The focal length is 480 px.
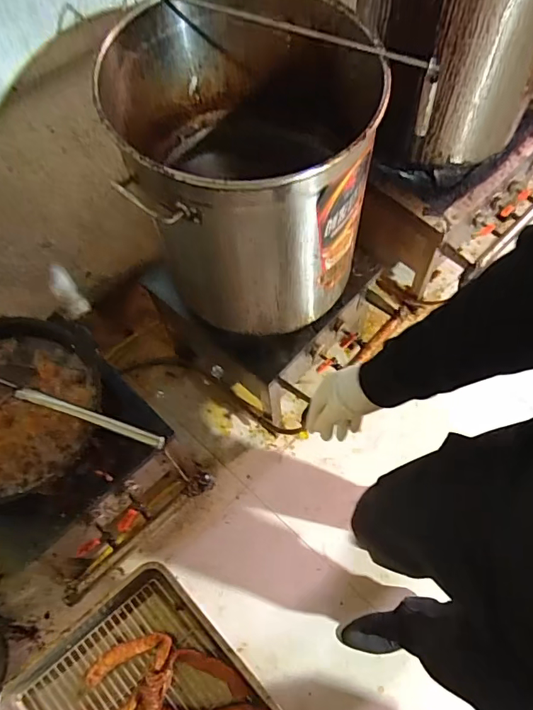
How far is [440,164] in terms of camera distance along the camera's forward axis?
1.350m

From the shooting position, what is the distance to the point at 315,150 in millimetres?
1147

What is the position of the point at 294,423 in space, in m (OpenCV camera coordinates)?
(0.099, 0.243, 1.440)

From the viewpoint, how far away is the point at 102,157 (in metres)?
1.455

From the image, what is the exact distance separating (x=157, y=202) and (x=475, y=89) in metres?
0.817

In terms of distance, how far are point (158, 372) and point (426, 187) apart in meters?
0.969

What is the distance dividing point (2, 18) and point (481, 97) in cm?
99.3

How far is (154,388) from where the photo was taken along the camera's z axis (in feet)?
5.169

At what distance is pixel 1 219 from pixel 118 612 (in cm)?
98.1

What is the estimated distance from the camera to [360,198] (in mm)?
948

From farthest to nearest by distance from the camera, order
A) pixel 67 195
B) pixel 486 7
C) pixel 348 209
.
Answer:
pixel 67 195, pixel 486 7, pixel 348 209

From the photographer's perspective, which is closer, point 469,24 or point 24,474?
point 24,474

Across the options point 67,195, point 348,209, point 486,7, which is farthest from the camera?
point 67,195

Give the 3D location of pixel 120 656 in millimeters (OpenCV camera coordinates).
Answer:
(-274, 592, 846)

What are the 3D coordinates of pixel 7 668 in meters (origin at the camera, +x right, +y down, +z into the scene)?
(-0.628, 0.790, 1.103)

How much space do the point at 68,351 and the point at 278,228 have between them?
0.523 metres

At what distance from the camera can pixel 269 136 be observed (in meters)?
1.121

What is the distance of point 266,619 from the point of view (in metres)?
1.188

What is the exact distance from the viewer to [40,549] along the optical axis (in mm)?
986

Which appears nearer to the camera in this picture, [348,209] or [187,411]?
[348,209]

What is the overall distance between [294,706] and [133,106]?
4.588 ft

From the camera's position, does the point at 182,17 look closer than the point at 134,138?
Yes

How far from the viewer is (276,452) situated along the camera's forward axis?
1431 mm
